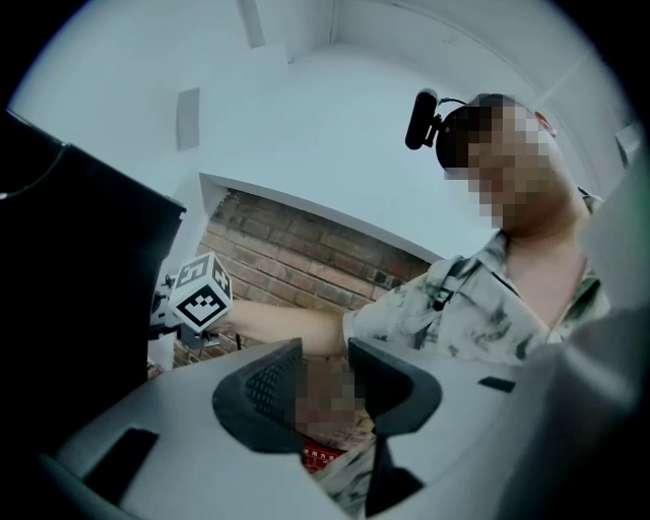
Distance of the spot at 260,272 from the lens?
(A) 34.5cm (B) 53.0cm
B
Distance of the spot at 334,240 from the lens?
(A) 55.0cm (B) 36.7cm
A
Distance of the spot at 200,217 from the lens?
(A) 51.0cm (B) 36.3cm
A
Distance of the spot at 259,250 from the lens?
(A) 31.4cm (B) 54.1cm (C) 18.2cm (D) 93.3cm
B
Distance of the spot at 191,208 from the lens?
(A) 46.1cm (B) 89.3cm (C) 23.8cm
A
